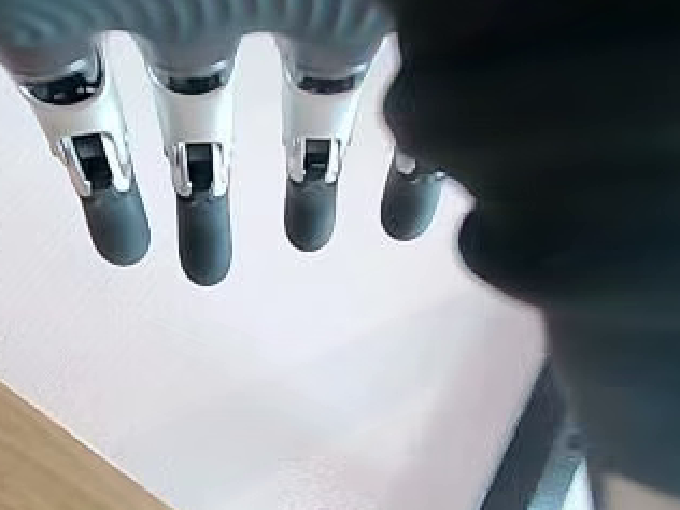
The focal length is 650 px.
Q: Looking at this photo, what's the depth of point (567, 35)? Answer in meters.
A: Roughly 0.054 m
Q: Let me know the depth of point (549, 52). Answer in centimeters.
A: Roughly 5.5 cm
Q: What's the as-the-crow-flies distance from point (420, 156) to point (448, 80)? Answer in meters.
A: Roughly 0.008 m
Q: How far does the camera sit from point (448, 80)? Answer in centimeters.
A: Roughly 6.0 cm
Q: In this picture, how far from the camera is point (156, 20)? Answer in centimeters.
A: Roughly 7.5 cm
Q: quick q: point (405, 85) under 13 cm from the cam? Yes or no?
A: Yes
